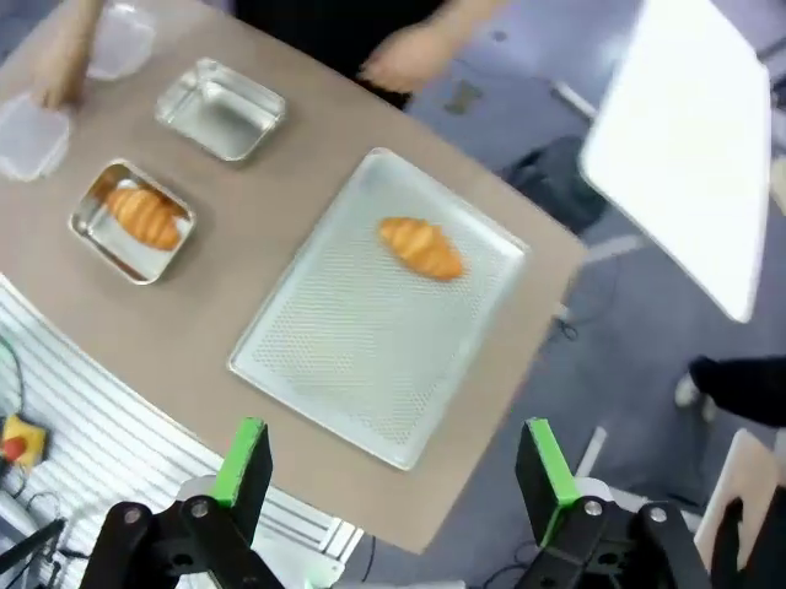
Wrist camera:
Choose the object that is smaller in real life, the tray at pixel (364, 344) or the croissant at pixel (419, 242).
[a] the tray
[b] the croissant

b

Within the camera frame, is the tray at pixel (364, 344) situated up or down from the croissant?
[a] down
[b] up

a

